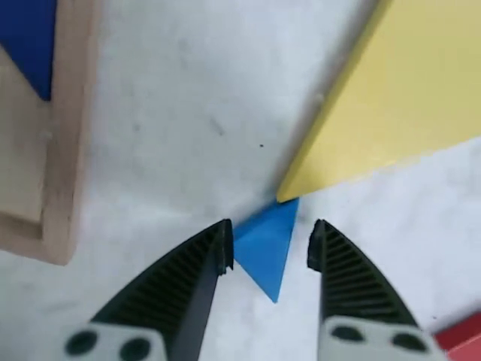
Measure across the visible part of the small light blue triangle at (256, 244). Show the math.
True size ≈ 2.0 cm
Edges: (234, 239), (288, 251)
Size in pixels = √((288 − 234)² + (251 − 239)²) = 55 px
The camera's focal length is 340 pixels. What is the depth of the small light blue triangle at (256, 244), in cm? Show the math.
Depth = focal length × true size ÷ size in pixels = 340 × 2.0 ÷ 55 = 12.4 cm
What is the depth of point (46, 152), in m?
0.114
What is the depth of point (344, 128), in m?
0.100
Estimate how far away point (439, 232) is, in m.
0.122
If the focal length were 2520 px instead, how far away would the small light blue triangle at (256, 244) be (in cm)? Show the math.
Depth = focal length × true size ÷ size in pixels = 2520 × 2.0 ÷ 55 = 91.6 cm
